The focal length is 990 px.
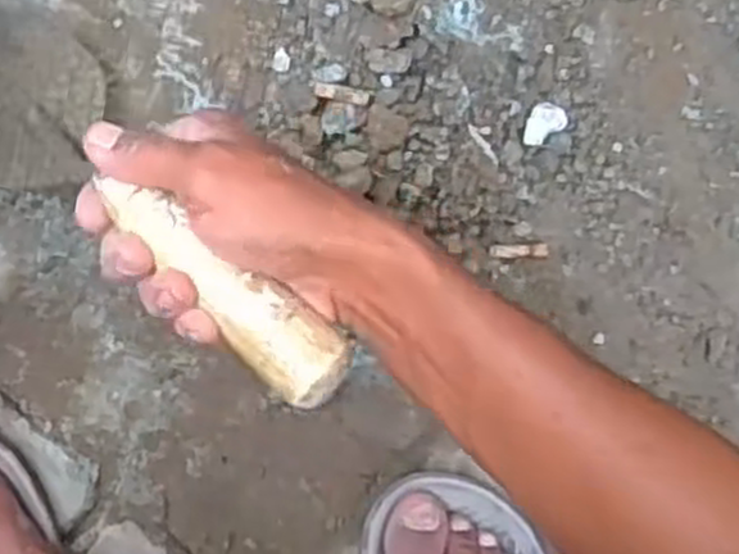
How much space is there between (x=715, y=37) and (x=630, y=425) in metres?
0.290

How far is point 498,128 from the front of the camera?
56.7 centimetres

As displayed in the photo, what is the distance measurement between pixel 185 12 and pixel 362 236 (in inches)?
7.58

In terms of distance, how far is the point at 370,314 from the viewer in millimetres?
413

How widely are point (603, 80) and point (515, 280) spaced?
12.5 cm

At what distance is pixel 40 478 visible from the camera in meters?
0.531

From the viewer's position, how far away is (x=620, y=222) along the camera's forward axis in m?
0.597

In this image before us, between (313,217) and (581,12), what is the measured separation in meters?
0.251

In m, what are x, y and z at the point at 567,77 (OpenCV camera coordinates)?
(0.108, -0.113, 0.564)

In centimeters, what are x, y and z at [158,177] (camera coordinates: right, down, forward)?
(-8.7, -4.1, 39.5)

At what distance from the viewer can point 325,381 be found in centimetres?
40.0

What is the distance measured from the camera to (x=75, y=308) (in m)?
0.532

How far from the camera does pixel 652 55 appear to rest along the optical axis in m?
0.582

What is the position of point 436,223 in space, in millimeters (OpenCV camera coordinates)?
(36, -32, 574)

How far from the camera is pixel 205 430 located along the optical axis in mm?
567

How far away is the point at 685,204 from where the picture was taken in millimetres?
606
